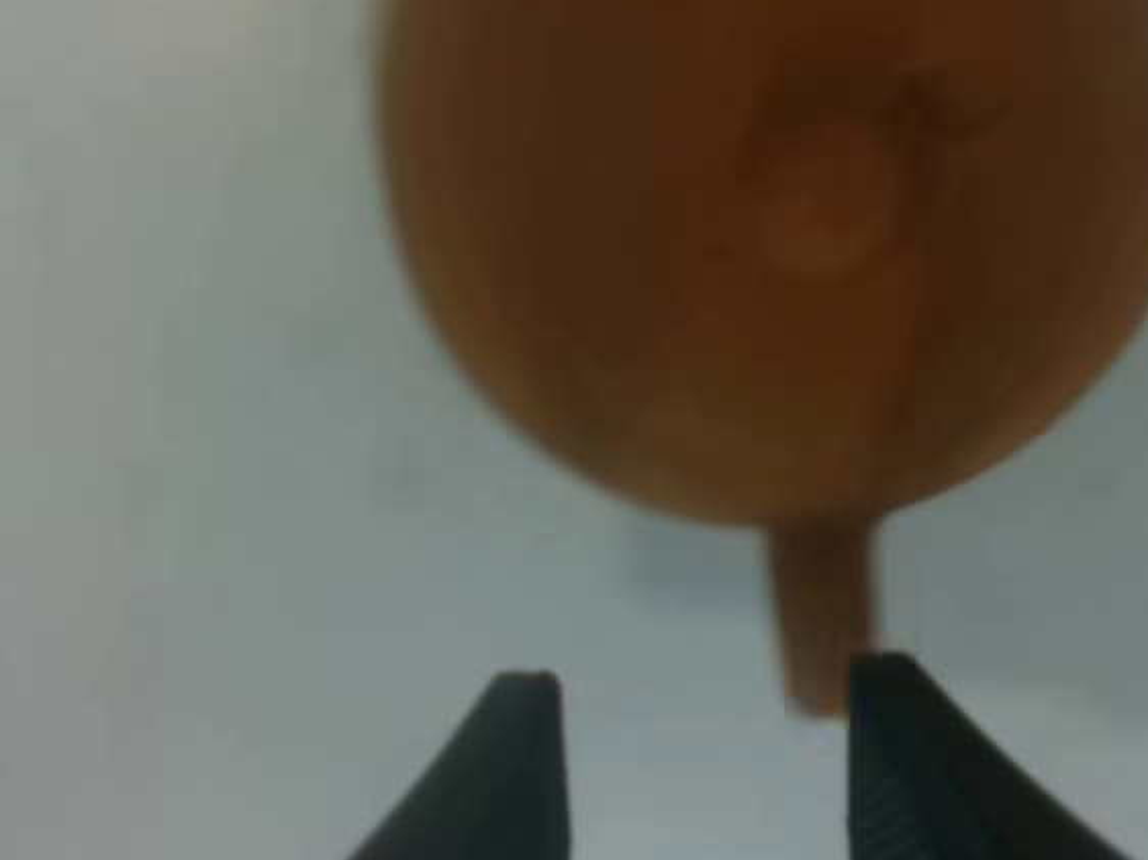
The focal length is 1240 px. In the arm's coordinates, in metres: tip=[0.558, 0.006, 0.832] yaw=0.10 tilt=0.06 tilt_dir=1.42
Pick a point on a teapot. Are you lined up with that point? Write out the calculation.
Teapot: at (797, 219)
Where the gripper would land: (650, 431)
Error right in the picture ~ 0.020 m
Error up in the picture ~ 0.033 m
Picture right, in the arm's axes = (cos(yaw), sin(yaw)) = (cos(0.10), sin(0.10)) = (0.995, 0.100)
Picture up, in the arm's axes = (-sin(yaw), cos(yaw)) = (-0.100, 0.995)
Move = error right * picture right + error up * picture up = 0.020 * (0.995, 0.100) + 0.033 * (-0.100, 0.995) = (0.017, 0.035) m
Target = tip + move = (0.558, 0.006) + (0.017, 0.035) = (0.575, 0.041) m
Distance to move = sqrt(0.017**2 + 0.035**2) = 0.039 m
Lined up (within 0.02 m)? 0.039 >= 0.02, so no
